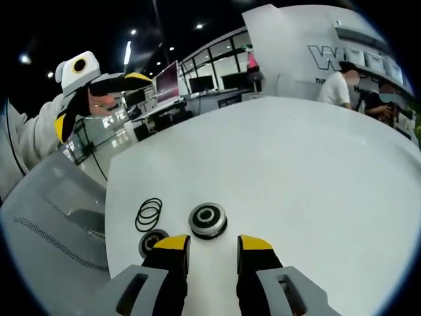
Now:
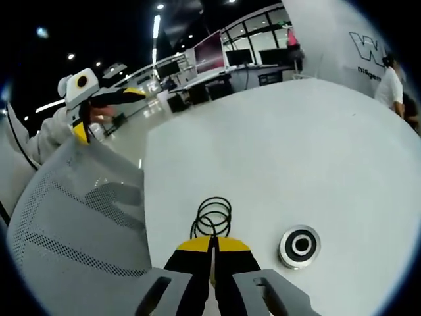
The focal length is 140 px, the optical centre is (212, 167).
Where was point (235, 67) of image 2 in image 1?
[198, 94]
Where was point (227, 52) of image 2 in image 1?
[190, 80]
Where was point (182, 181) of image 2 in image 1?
[132, 191]
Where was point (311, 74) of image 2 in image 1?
[268, 94]
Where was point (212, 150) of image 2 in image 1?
[157, 167]
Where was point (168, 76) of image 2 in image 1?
[135, 105]
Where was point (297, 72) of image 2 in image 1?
[255, 94]
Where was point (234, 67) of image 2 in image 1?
[196, 94]
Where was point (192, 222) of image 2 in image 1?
[136, 216]
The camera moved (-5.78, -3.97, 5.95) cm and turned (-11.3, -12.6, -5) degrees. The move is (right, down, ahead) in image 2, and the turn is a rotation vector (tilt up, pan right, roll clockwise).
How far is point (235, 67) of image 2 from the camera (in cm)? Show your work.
Same point in image 1: (198, 94)
Lens distortion: too large to triangulate
Estimated depth ≈ 204.7 cm
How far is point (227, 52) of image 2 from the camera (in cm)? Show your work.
Same point in image 1: (190, 80)
Lens distortion: too large to triangulate
Estimated depth ≈ 186.4 cm
